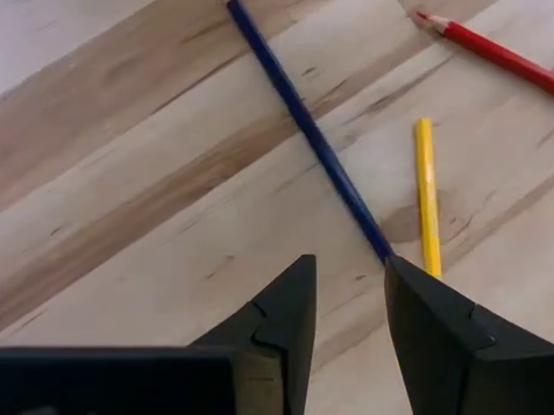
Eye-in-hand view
Q: Need depth of the thin red pencil at <453, 30> from the camera. Use cm.
A: about 18.7 cm
Q: Estimate how far the dark pencil at <269, 62> sits to the left or right of the gripper tips. Use cm.
A: left: 3.6 cm
Q: State the distance between the gripper fingertips and the yellow stick. Use cm.
A: about 9.9 cm
Q: need to line the fingers up with the thin red pencil at <453, 30>, which way, left or right?
A: right
Q: Distance the end effector must still advance to come level with the dark pencil at <269, 62>, in cm?
A: about 9.5 cm
